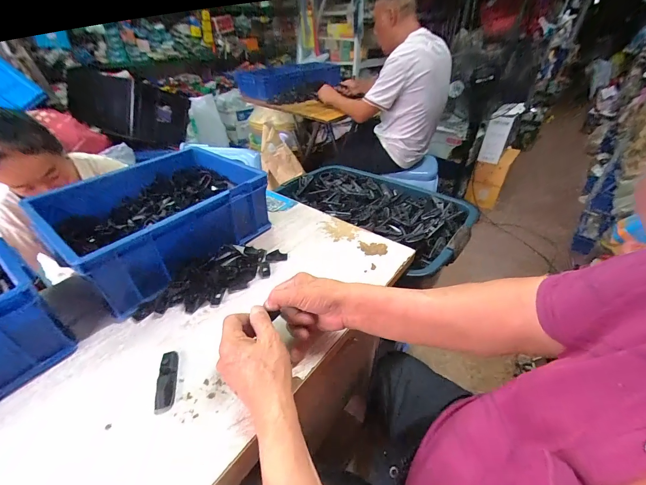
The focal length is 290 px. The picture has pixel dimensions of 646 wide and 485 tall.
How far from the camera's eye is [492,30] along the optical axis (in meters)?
1.640

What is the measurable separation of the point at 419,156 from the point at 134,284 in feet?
4.561

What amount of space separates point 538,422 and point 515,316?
116 mm

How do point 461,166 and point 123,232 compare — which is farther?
point 461,166

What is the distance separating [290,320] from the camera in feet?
1.306

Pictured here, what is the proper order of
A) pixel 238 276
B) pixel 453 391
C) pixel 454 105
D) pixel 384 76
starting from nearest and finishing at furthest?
1. pixel 238 276
2. pixel 453 391
3. pixel 384 76
4. pixel 454 105

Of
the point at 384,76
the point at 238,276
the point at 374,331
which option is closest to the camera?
the point at 374,331

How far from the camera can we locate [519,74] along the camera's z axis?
83.58 inches

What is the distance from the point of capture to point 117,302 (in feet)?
1.440

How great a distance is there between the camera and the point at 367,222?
0.759 meters

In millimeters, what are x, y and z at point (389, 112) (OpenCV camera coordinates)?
(306, -597, 1335)

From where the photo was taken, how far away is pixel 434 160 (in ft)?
5.332

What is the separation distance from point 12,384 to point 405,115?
4.618 ft

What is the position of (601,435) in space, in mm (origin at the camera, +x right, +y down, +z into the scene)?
(169, 117, 176)

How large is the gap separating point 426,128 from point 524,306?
4.011 ft

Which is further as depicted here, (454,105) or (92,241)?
(454,105)

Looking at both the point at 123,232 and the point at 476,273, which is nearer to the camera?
the point at 123,232

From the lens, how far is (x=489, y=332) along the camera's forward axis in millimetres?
332

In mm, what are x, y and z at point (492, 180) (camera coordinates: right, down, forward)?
(1107, -406, 1895)

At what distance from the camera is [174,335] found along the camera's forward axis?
433 mm

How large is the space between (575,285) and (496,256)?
181.5cm

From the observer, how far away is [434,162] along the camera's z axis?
1.611 m

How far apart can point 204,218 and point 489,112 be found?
7.224 feet
